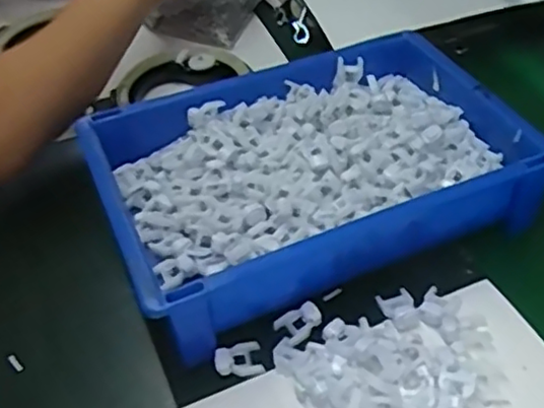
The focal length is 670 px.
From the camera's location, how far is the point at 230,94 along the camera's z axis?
0.533 m

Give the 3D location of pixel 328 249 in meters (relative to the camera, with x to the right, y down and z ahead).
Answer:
(0.036, 0.029, 0.425)

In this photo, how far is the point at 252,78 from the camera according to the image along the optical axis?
546 millimetres

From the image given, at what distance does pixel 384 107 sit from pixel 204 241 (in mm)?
184

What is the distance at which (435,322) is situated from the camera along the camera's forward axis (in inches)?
16.62

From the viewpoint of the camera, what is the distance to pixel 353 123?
52.4 centimetres

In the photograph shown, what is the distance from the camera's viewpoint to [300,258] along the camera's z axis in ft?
1.370

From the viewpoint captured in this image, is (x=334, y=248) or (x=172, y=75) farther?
(x=172, y=75)

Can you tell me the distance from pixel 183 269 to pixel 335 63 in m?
0.220

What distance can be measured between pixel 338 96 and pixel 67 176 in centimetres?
25.3

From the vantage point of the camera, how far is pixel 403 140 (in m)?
0.496

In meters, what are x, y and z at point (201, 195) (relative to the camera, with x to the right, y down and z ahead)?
(-0.052, -0.006, 0.490)

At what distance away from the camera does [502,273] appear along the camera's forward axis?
46.0 centimetres

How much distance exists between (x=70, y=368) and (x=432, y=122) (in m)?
0.364

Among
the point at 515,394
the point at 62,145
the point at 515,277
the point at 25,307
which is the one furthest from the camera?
the point at 62,145

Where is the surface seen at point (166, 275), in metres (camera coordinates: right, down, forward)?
(-0.071, 0.049, 0.457)

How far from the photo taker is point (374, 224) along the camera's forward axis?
429 mm

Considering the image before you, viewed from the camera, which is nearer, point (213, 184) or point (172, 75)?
point (213, 184)

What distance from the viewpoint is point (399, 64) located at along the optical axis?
590 mm

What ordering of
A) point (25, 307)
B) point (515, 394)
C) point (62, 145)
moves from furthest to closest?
1. point (62, 145)
2. point (25, 307)
3. point (515, 394)

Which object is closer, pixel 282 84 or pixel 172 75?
pixel 282 84

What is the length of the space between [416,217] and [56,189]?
12.69 inches

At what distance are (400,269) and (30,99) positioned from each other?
1.091 feet
